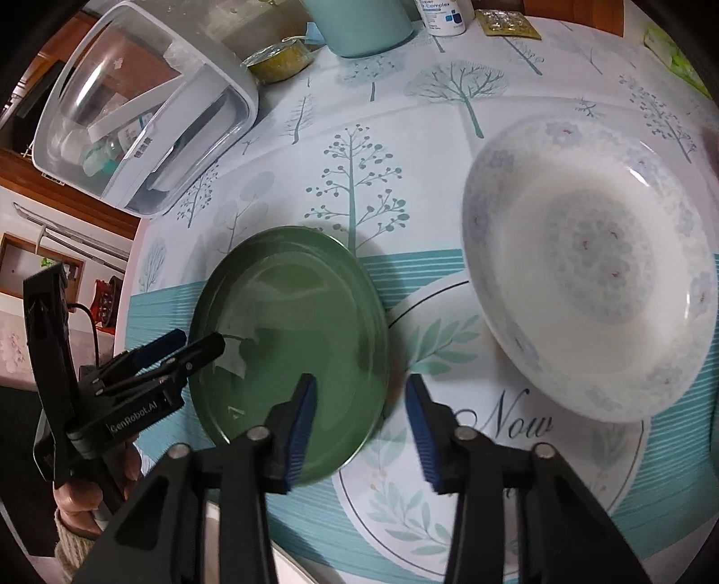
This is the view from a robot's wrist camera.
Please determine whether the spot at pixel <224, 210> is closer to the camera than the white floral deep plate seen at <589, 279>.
no

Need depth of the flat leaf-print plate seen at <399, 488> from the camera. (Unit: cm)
The depth is 14 cm.

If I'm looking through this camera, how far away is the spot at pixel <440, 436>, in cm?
Roughly 8 cm.

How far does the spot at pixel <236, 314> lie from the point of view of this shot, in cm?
It's about 20 cm away.

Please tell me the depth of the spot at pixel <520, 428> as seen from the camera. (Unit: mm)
Roughly 118 mm.

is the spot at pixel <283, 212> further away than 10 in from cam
no

